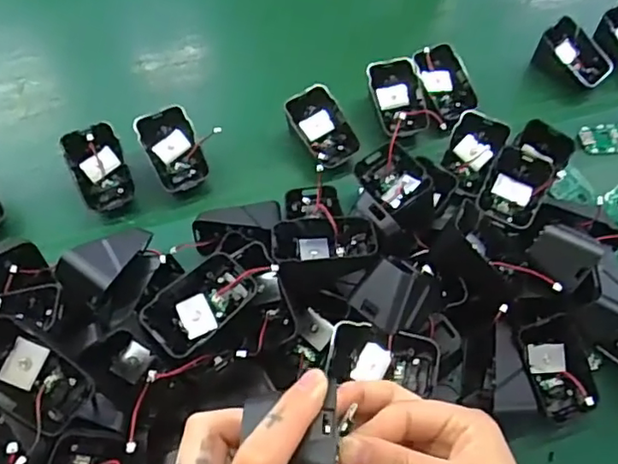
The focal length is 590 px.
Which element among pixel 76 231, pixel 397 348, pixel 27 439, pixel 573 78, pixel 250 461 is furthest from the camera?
pixel 573 78

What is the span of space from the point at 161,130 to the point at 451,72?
0.886ft

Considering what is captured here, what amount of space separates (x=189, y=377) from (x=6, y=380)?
0.10 metres

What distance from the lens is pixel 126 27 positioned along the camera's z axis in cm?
70.2

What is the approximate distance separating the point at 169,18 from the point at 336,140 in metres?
0.34

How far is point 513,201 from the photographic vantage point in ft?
1.47

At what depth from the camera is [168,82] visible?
0.73 meters

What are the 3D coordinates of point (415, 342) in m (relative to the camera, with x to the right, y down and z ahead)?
(0.070, 0.072, 0.386)

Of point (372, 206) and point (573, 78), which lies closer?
point (372, 206)

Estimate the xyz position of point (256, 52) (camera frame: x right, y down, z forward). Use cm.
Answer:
(-6.7, -23.1, 75.6)

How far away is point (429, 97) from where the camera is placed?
0.53m

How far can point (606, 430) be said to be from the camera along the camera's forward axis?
16.11 inches

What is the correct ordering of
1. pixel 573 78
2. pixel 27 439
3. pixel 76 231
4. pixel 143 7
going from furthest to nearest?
pixel 143 7 → pixel 573 78 → pixel 76 231 → pixel 27 439

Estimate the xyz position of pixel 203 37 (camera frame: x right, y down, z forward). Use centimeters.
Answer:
(-13.2, -24.4, 73.7)

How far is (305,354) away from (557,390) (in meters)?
0.18

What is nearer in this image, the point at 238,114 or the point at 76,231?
the point at 76,231

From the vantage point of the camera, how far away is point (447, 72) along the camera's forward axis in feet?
1.78

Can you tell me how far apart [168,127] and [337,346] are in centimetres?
24.1

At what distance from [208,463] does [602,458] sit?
0.969ft

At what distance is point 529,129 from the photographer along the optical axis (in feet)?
1.59

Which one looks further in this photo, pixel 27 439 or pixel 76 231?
pixel 76 231

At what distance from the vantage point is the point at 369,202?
1.357ft

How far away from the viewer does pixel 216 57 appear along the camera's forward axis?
748 millimetres
